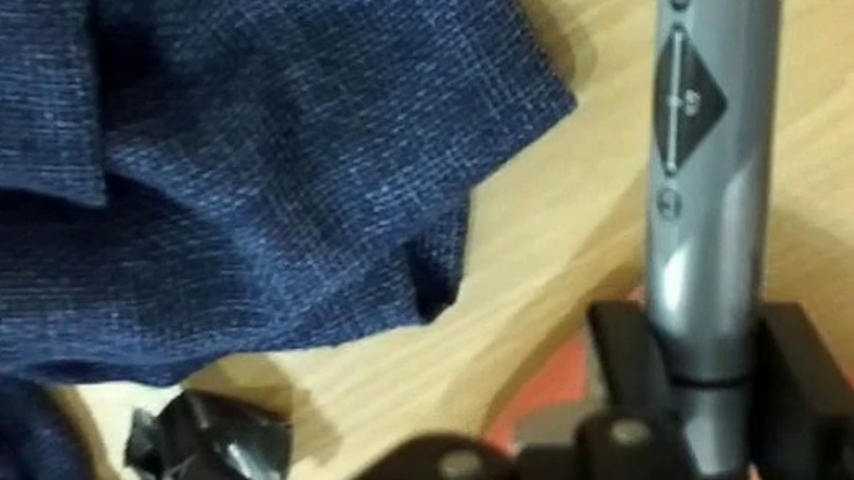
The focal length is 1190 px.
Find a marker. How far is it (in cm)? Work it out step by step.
Position in the image: (721, 36)
Endpoints: (653, 80), (774, 87)
Apparent span = sqrt((774 - 653)^2 + (87 - 80)^2) = 121 px
Actual span: about 1.5 cm
Depth = focal length * actual span / apparent span = 1190 * 1.5 / 121 = 14.8 cm
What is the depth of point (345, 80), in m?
0.358
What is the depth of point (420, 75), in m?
0.354
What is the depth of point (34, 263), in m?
0.365
